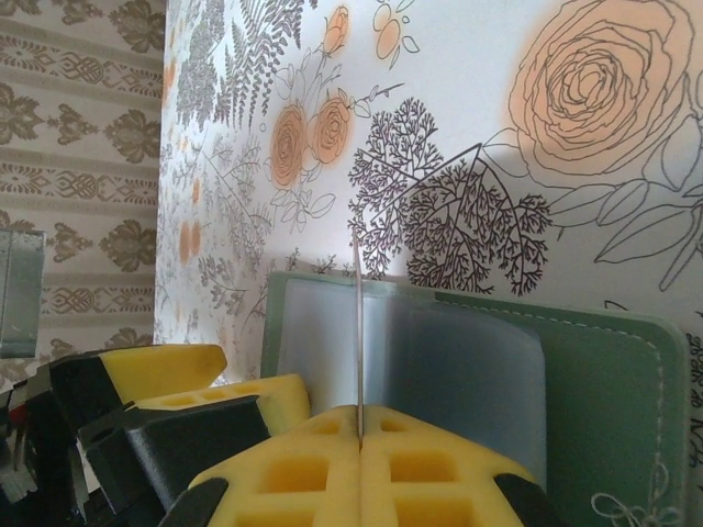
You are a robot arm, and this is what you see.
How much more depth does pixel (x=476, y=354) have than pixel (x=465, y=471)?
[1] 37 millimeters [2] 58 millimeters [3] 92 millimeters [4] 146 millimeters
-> [1]
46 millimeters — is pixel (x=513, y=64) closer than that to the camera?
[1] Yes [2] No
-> [2]
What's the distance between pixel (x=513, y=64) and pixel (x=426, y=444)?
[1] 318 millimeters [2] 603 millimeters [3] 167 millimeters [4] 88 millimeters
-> [4]
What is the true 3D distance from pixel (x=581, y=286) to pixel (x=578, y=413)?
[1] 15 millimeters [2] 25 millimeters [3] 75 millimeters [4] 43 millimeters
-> [2]
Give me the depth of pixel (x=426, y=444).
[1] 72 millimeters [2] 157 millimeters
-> [1]
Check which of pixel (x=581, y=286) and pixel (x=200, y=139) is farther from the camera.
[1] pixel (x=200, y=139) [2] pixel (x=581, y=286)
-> [1]
